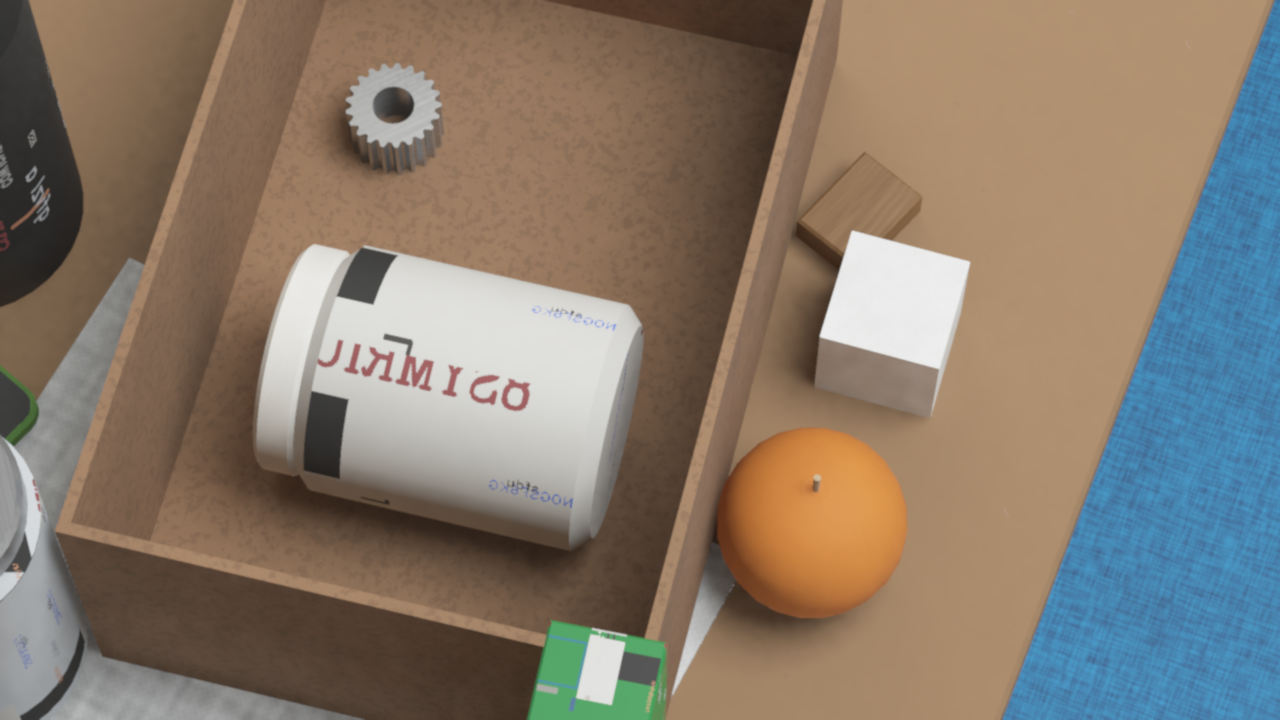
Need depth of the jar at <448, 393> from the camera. 1.28 meters
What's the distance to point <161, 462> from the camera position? 1.34 meters
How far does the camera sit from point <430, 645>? 1.23 meters
